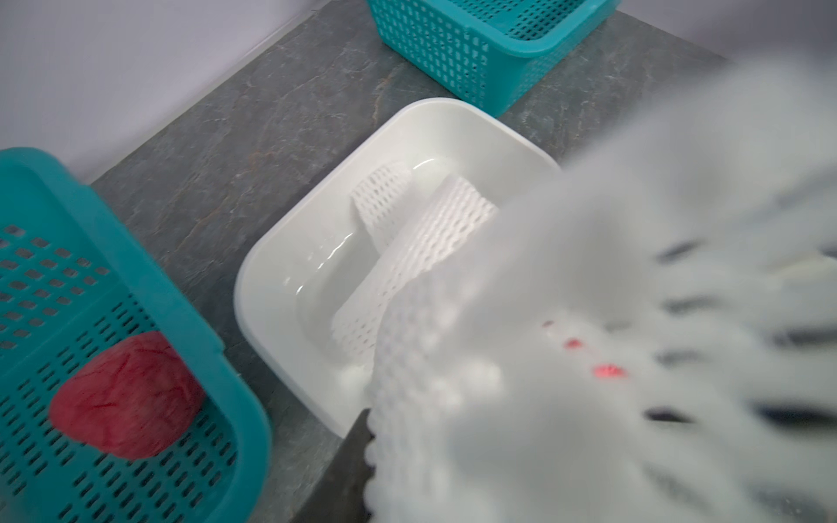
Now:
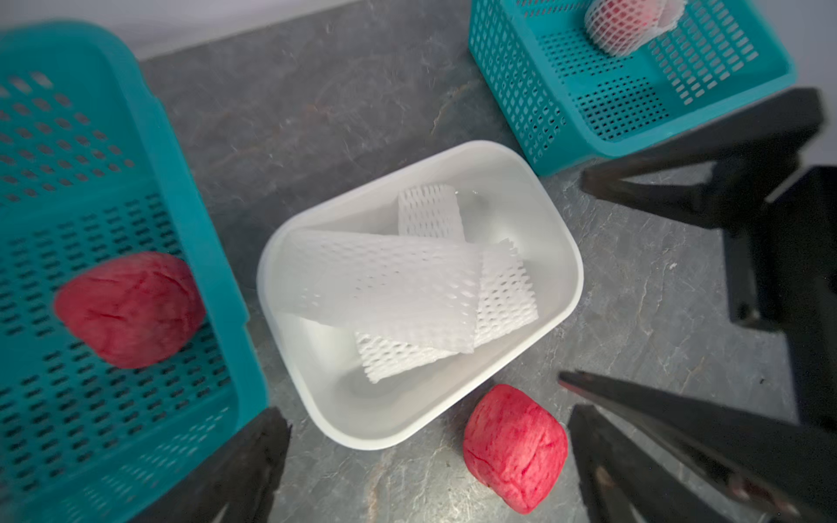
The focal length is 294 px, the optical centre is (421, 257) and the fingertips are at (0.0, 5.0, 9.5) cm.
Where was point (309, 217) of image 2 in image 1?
[267, 242]
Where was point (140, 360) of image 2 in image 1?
[151, 443]
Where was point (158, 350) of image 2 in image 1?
[166, 426]
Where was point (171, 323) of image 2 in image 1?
[168, 394]
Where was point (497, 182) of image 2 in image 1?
[450, 137]
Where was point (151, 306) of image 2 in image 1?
[141, 383]
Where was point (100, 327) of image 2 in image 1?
[94, 420]
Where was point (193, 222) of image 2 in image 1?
[144, 278]
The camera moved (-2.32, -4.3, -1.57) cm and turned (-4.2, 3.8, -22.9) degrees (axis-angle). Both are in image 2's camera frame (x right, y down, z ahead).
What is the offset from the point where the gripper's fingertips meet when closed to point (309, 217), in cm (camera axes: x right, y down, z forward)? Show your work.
Match in image 1: (267, 242)
Lens distortion: small
Corrected for the turn = (267, 242) rotated by (4.2, -3.8, 22.9) degrees = (263, 154)
Parallax in y = 154 − 217 = -63 px
Pixels from centre = 154 − 257 = -103 px
Depth = (focal length × move down − pixels from centre × move ahead) ÷ parallax = (294 × (-4.3) − (-103) × (-1.57)) ÷ (-63) = (-1264.2 − 161.71) ÷ (-63) = -1425.91 ÷ (-63) = 22.6 cm
Right of the camera ≈ -8.6 cm
Down from the camera ≈ -2.9 cm
From the fingertips = (right, down, depth) − fingertips = (-8.6, -2.9, 22.6) − (0.0, 5.0, 9.5) = (-8.6, -7.9, 13.1) cm
Is that point where the fingertips would close? no
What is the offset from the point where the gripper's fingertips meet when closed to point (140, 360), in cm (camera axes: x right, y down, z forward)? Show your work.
Match in image 1: (151, 443)
Lens distortion: small
Corrected for the turn = (151, 443) rotated by (4.2, -3.8, 22.9) degrees = (71, 301)
Parallax in x = 71 − 140 = -69 px
Pixels from centre = 71 − 421 = -350 px
Depth = (focal length × move right − pixels from centre × move ahead) ÷ parallax = (294 × (-2.32) − (-350) × (-1.57)) ÷ (-69) = (-682.08 − 549.5) ÷ (-69) = -1231.58 ÷ (-69) = 17.8 cm
Right of the camera ≈ -17.1 cm
Down from the camera ≈ 5.9 cm
From the fingertips = (right, down, depth) − fingertips = (-17.1, 5.9, 17.8) − (0.0, 5.0, 9.5) = (-17.1, 0.9, 8.3) cm
Is that point where the fingertips would close? no
